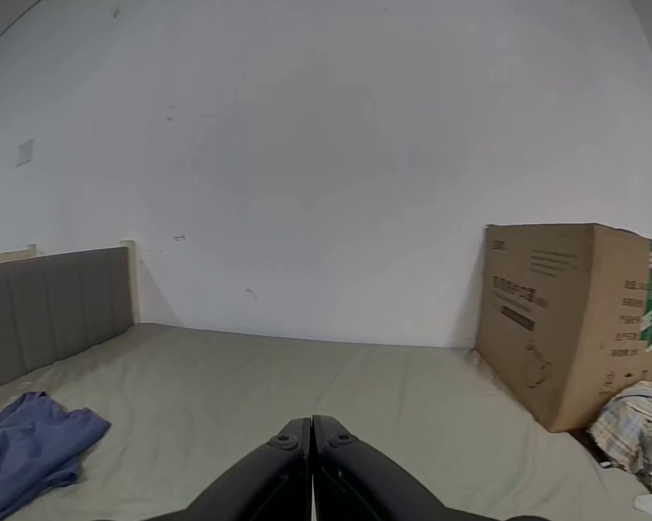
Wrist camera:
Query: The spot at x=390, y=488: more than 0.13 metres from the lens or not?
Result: No
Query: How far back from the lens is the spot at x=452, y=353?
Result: The depth is 1.044 metres.
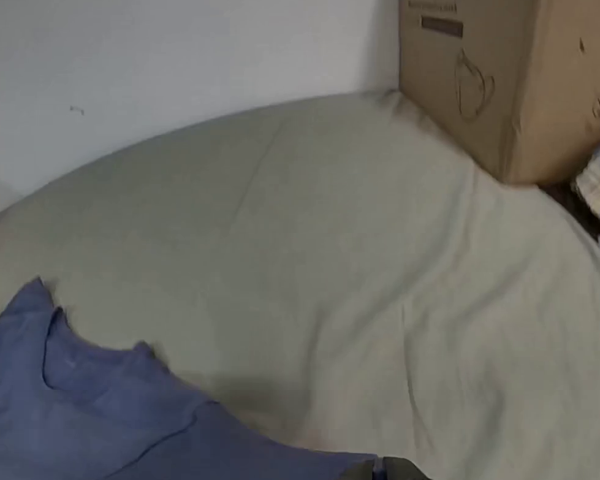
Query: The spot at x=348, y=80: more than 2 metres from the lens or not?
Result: No
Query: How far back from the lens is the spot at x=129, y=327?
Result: The depth is 0.355 metres.
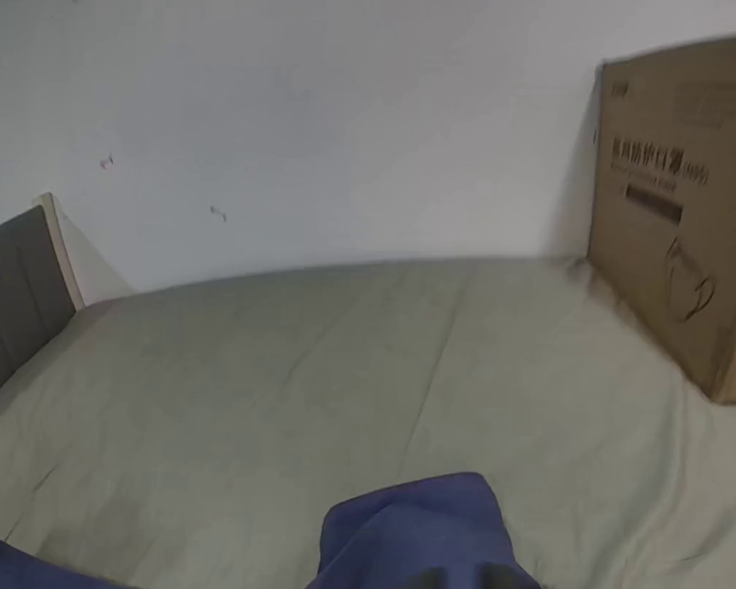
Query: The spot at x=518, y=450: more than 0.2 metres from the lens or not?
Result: Yes
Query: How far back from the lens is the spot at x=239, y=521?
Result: The depth is 0.346 metres.
